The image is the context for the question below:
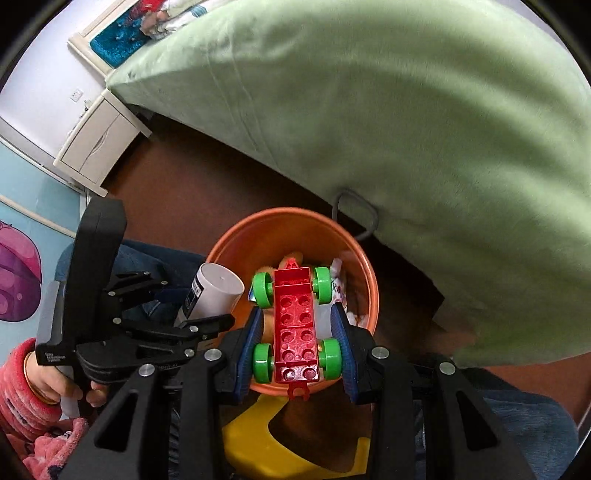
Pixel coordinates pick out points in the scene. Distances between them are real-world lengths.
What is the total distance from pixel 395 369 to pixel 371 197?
0.189m

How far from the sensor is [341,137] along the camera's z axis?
0.172 m

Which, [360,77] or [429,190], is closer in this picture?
[360,77]

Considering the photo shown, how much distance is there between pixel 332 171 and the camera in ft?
0.758

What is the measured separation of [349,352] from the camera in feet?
0.267

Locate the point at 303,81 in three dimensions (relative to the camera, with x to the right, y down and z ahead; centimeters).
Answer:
(0.5, -13.9, 14.1)

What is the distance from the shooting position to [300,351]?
99 mm

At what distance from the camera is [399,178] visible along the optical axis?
0.160m

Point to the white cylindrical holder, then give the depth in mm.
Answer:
[218, 292], 183 mm

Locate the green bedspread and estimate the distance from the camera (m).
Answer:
(406,111), 0.106 m

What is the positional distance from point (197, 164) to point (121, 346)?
0.896 meters

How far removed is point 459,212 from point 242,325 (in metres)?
0.349

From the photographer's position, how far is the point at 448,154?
0.345 ft

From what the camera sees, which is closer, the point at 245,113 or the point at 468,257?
the point at 468,257

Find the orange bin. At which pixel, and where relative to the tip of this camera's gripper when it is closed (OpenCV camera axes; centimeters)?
[369, 281], offset (7.8, -1.0, 11.1)

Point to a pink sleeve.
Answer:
[17,389]

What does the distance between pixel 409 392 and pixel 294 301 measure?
0.077m

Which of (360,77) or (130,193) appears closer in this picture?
(360,77)

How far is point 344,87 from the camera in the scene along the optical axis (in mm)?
123

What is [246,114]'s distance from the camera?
9.79 inches

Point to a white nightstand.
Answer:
[100, 144]

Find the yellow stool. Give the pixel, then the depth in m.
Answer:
[266, 443], 0.266 m

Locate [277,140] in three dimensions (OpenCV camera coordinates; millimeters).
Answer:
(-25, -145, 254)
